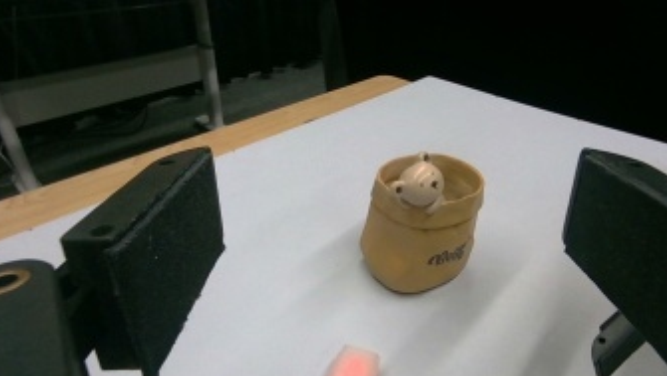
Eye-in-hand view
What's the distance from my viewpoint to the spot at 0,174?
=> about 164.8 cm
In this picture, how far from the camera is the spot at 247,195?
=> about 42.3 cm
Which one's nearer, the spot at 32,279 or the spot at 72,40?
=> the spot at 32,279
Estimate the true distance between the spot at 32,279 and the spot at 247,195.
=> about 35.9 cm
